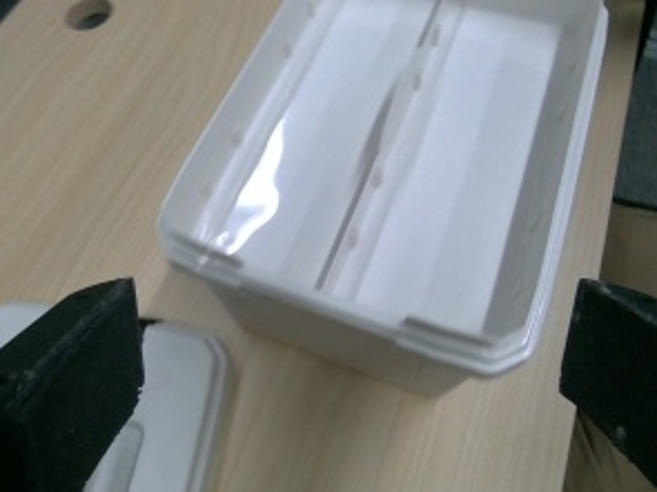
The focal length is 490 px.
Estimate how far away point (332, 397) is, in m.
0.32
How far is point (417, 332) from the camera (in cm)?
19.4
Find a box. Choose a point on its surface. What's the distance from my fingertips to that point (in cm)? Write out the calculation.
Where the fingertips would meet: pixel (351, 299), depth ≈ 11.4 cm
Box: pixel (395, 168), depth ≈ 35.8 cm
Ahead = object depth - fingertip depth = 35.8 - 11.4 = 24.4 cm
Right of the fingertips ≈ 5.3 cm
Down from the fingertips ≈ -8.1 cm
Distance = √(ahead² + right² + down²) = √(24.4² + 5.3² + (-8.1)²) = 26.2 cm
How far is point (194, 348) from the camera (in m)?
0.31
